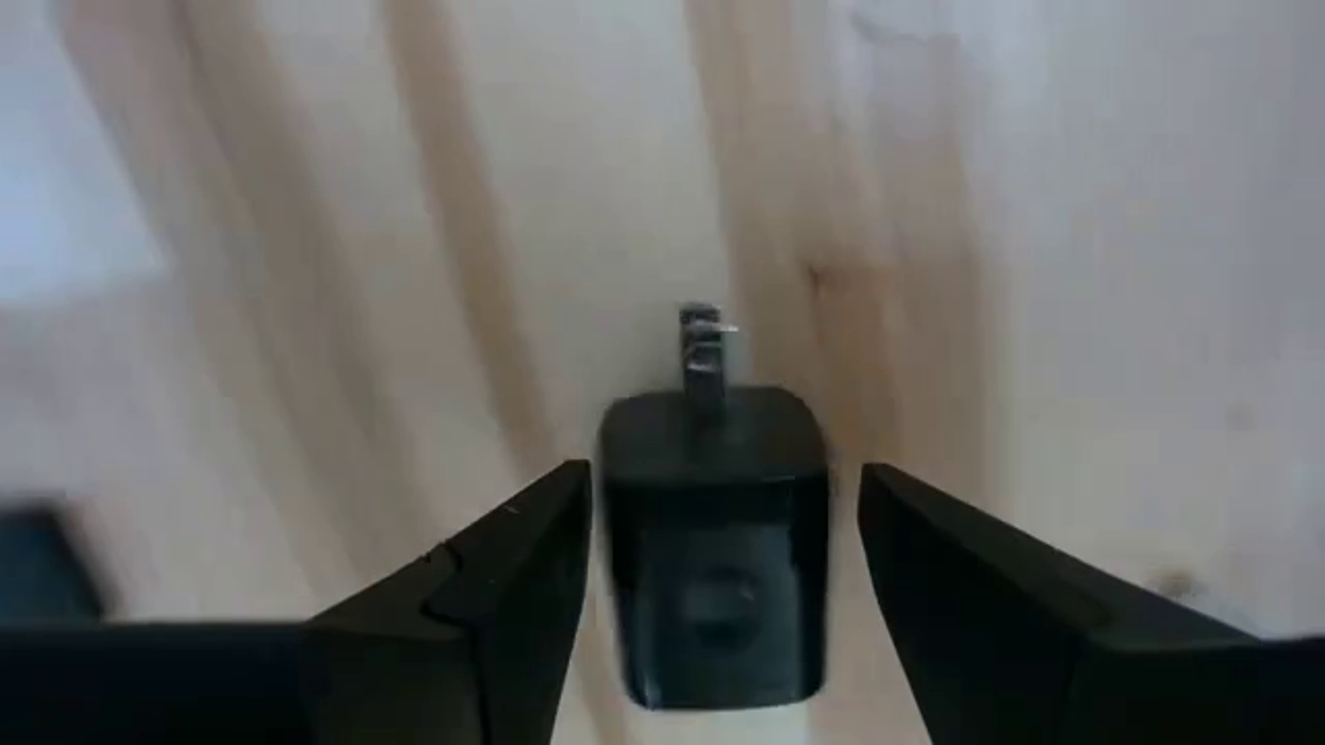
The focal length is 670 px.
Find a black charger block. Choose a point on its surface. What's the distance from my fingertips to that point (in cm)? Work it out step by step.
Where the fingertips would meet: at (729, 491), depth ≈ 10.9 cm
Black charger block: at (715, 541), depth ≈ 8.9 cm
Ahead = object depth − fingertip depth = 8.9 − 10.9 = -2.0 cm
Right of the fingertips ≈ -0.4 cm
Down from the fingertips ≈ 0.3 cm
Distance = √(ahead² + right² + down²) = √((-2.0)² + (-0.4)² + 0.3²) = 2.1 cm
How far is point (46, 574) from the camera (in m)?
0.116
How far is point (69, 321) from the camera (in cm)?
10.8
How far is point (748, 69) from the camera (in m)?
0.097
